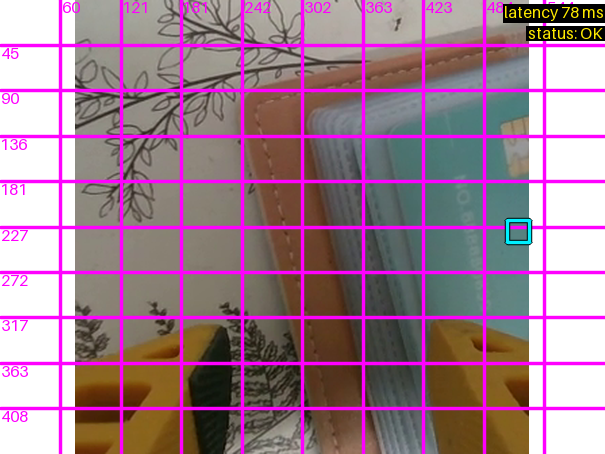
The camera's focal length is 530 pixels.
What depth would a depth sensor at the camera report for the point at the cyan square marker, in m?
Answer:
Depth: 0.107 metres.
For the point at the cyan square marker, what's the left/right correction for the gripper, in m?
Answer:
0.039 metres right, approximately.
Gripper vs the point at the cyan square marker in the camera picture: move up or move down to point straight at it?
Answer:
Needs to go up.
